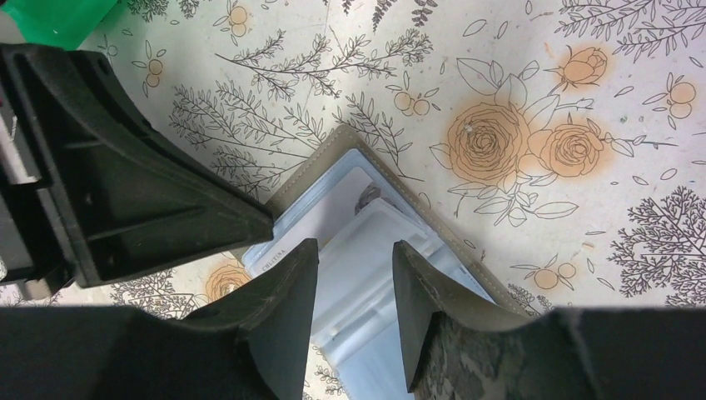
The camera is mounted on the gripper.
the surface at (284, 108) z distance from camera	203 millimetres
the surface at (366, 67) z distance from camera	192 millimetres
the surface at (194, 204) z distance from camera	170 millimetres
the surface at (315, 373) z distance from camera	219 millimetres
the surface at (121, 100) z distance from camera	173 millimetres
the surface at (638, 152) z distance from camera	172 millimetres
